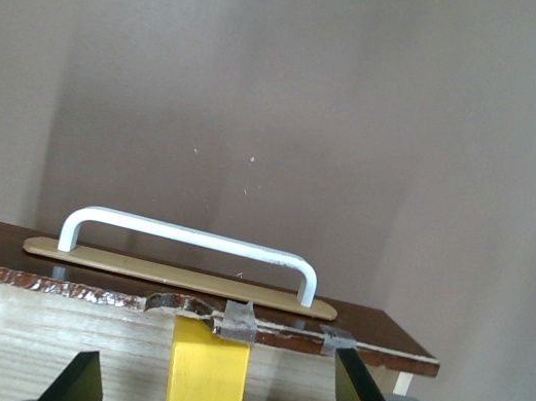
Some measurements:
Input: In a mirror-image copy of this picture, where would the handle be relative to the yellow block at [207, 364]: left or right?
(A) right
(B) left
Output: A
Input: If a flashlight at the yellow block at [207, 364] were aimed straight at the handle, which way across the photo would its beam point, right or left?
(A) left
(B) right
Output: A
